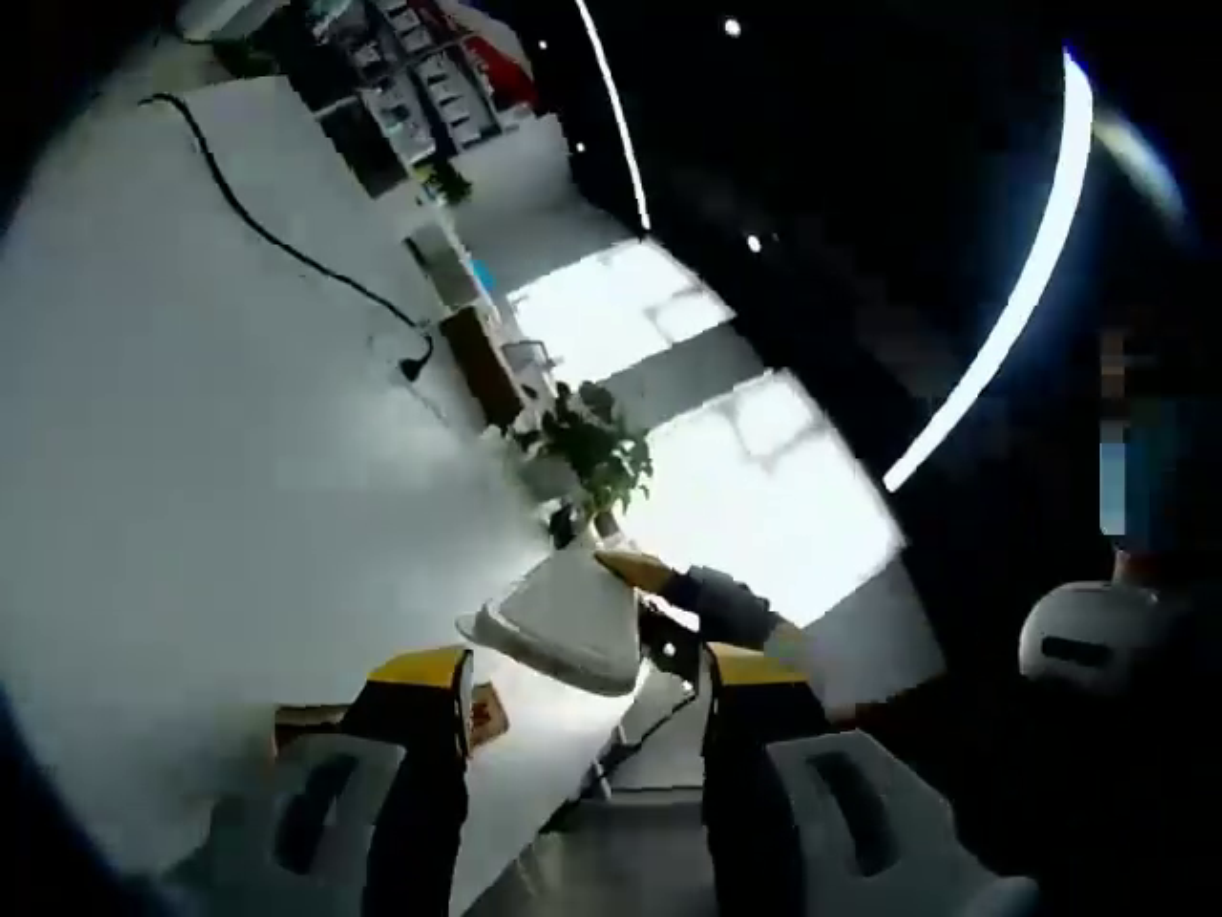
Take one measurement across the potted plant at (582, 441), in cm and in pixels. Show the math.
Real span ≈ 34.0 cm
Edges: (552, 405), (630, 498)
Span in the image = sqrt((630 - 552)^2 + (498 - 405)^2) = 121 px
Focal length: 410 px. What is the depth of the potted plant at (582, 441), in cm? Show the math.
Distance from the camera = focal length * real span / span in the image = 410 * 34.0 / 121 = 115.2 cm
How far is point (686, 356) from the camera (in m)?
3.338
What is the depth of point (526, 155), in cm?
432.2
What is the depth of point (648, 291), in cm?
396.3
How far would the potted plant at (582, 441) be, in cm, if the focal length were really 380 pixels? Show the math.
Distance from the camera = focal length * real span / span in the image = 380 * 34.0 / 121 = 106.8 cm
